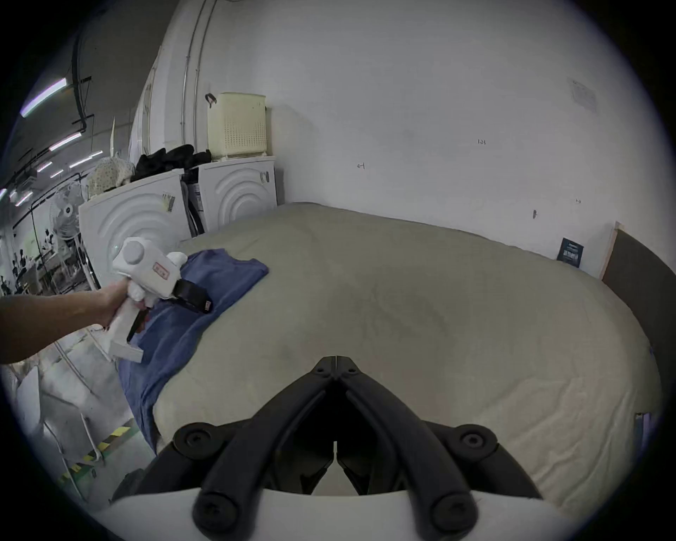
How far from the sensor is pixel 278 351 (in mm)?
282

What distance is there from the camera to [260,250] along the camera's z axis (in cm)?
60.3

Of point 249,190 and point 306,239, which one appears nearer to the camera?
point 306,239

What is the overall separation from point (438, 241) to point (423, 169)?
0.446 metres

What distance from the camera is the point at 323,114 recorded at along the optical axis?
99.2 centimetres

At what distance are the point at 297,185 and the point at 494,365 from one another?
4.756ft

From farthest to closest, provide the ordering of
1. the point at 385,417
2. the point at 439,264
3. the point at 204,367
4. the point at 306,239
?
1. the point at 306,239
2. the point at 439,264
3. the point at 204,367
4. the point at 385,417

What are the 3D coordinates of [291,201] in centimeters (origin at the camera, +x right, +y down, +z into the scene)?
(-35.3, -52.3, 143.1)

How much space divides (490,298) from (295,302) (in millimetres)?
443

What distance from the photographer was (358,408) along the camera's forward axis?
0.220ft

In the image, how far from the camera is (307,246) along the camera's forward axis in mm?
624

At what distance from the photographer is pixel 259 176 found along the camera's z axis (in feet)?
3.733

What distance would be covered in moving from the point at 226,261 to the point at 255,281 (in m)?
0.153

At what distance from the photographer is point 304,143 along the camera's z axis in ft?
3.790

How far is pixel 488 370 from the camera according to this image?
0.228m

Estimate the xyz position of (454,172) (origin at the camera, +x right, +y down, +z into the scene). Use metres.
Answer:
(0.572, -0.486, 0.802)

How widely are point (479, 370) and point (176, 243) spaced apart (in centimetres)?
120.4

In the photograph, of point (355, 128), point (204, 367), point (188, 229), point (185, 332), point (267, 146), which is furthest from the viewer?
point (267, 146)

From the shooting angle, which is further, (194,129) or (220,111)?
(194,129)

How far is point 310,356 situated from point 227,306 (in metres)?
0.212

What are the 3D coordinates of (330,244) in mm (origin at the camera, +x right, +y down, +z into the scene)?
(-23, -83, 634)

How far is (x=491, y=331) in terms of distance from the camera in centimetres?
29.5

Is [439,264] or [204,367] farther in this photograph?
[439,264]
